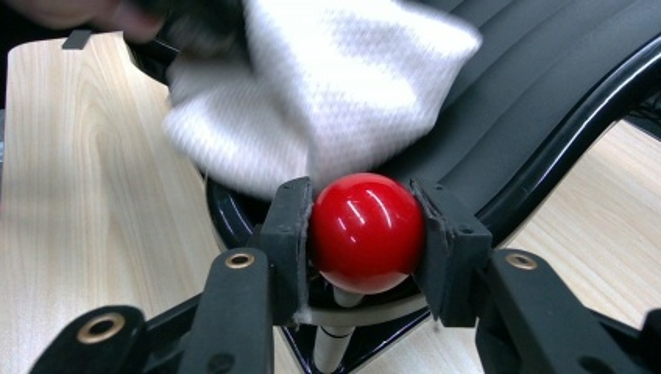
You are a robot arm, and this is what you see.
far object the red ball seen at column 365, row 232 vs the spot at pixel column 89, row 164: spot at pixel column 89, row 164
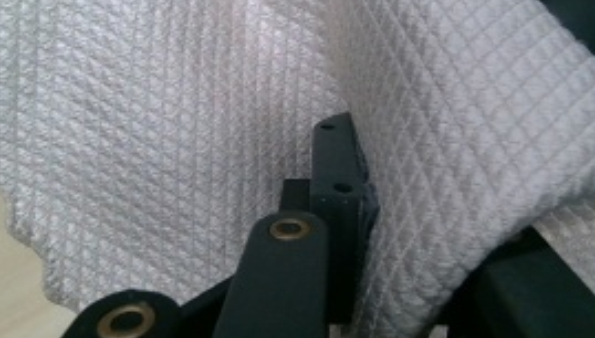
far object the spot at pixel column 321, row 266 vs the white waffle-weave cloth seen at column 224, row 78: white waffle-weave cloth seen at column 224, row 78
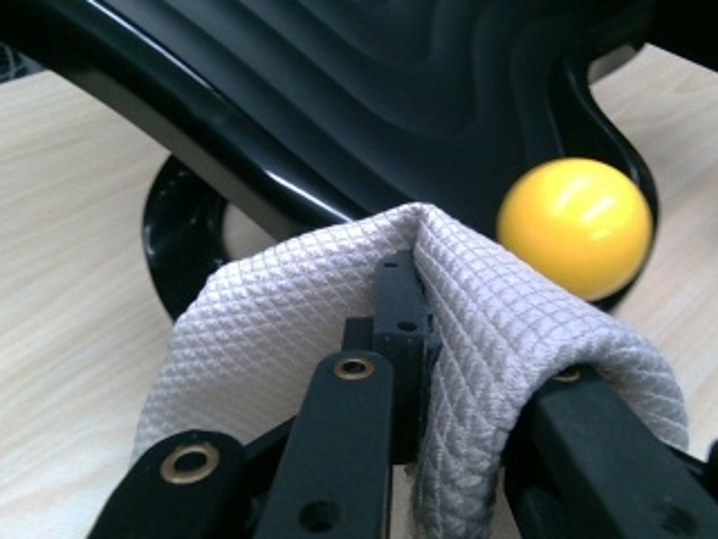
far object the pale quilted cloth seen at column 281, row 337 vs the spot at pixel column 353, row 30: spot at pixel column 353, row 30
